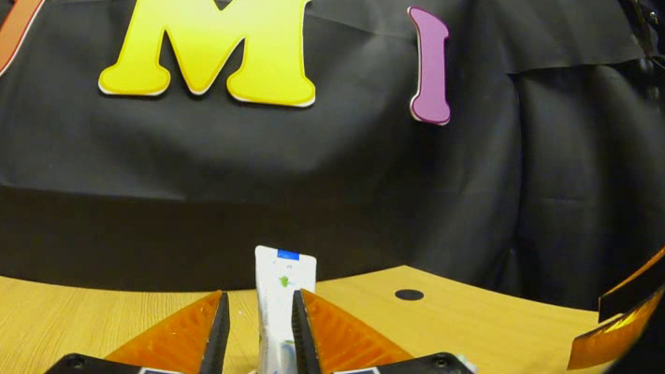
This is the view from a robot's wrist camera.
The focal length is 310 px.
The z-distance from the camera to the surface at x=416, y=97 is 594 millimetres.
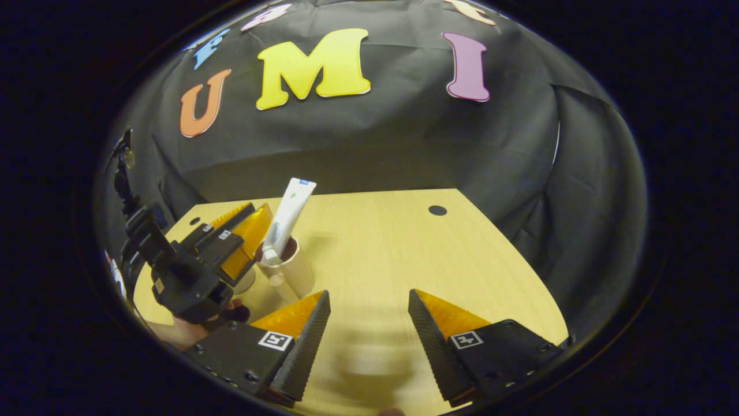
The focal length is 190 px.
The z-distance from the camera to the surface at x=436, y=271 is 296 millimetres.
